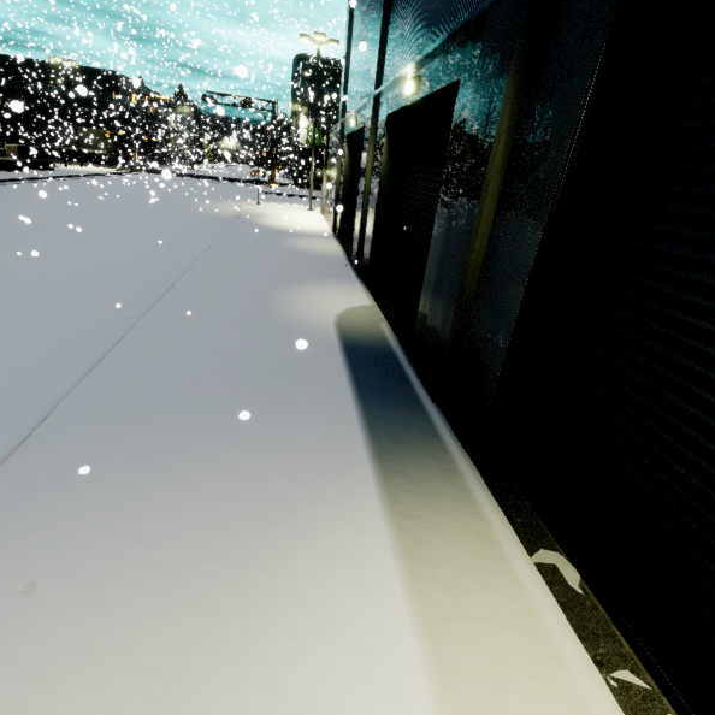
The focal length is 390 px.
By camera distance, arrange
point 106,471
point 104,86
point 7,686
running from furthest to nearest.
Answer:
point 104,86, point 106,471, point 7,686

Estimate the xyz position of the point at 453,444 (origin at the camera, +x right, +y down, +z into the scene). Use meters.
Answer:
(1.21, 1.11, 4.91)

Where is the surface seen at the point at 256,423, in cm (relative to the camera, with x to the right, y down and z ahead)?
(-127, 83, 485)

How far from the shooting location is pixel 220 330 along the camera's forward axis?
7.32m

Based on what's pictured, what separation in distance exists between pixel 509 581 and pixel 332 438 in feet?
7.71

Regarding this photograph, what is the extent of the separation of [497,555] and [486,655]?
0.90 metres

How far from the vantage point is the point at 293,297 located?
9.54 m

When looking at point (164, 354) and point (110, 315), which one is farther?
point (110, 315)

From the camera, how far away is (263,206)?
27039 millimetres

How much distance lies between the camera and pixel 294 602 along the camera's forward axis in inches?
115

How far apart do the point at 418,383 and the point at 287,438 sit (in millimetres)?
2533

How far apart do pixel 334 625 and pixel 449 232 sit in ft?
15.5

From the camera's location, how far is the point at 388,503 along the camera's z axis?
3911mm

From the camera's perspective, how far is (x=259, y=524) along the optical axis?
3516 mm

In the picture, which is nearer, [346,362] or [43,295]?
[346,362]

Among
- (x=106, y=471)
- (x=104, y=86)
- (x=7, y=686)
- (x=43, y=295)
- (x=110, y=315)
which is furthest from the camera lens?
(x=104, y=86)

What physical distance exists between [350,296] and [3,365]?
7002 mm

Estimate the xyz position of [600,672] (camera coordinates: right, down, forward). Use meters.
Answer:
(1.80, 2.34, 2.87)

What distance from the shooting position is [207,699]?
2349mm

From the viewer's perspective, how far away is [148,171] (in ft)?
152

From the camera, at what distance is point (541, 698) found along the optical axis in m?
2.56

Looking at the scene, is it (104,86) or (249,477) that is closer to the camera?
(249,477)

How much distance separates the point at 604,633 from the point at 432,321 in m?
4.02
